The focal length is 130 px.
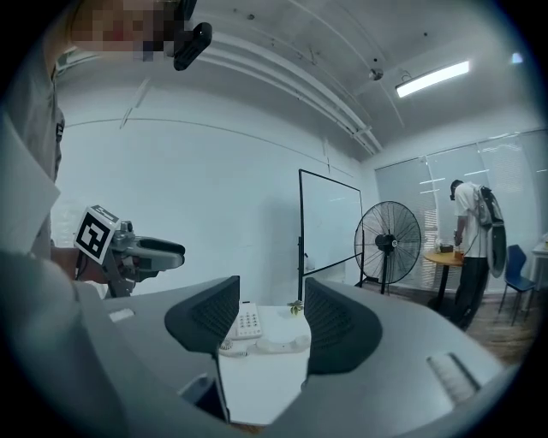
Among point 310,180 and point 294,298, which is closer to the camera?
point 310,180

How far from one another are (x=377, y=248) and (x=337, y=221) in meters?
0.48

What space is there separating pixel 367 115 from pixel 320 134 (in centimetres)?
128.8

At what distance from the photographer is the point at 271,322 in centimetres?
51.3

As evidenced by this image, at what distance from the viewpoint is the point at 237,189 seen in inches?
42.11

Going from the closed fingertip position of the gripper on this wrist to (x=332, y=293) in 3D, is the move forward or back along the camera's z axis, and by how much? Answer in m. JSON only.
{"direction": "back", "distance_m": 0.029}

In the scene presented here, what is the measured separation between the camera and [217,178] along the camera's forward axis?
99.4cm

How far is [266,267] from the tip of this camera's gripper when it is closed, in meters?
1.11

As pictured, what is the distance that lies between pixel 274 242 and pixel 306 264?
1.212ft

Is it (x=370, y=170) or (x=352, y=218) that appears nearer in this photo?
(x=352, y=218)

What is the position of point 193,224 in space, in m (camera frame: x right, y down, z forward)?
(-0.590, 0.064, 0.875)

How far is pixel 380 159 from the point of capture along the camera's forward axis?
6.567 ft

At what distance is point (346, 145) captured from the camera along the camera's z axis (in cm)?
218.6

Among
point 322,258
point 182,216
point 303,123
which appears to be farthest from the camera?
point 303,123

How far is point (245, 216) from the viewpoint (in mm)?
1083

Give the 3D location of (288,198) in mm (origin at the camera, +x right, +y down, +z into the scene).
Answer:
(161, -186, 1325)

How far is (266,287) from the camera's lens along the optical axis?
111.4cm

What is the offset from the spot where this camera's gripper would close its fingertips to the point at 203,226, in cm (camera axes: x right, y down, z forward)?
(-51.6, 2.5, 80.5)

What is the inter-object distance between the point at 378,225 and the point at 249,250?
3.945ft

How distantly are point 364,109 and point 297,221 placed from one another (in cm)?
256.2

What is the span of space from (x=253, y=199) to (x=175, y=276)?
88.6 cm

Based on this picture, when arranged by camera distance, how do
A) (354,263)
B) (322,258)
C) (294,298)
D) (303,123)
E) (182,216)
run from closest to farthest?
(182,216)
(322,258)
(294,298)
(303,123)
(354,263)

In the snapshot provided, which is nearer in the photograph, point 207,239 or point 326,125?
point 207,239

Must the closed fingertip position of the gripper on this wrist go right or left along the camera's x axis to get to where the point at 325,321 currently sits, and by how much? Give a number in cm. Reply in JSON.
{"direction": "right", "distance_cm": 4.5}

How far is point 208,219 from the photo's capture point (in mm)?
935

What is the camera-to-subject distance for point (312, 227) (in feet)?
3.43

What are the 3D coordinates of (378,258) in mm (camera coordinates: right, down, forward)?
(1022, 416, 1019)
